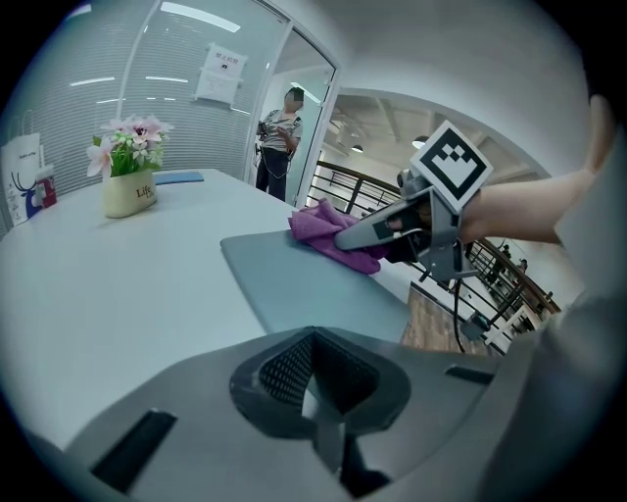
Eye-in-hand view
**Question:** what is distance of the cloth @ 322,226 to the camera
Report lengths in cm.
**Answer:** 19.4 cm

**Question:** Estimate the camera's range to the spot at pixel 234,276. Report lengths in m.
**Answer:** 0.144 m

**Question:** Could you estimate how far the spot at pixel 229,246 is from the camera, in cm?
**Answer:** 17.0 cm

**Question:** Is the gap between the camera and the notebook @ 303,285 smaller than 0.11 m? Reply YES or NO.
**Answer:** NO

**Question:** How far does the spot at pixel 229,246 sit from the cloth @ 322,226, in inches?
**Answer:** 4.8 in

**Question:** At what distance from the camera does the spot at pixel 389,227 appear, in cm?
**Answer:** 14.8 cm

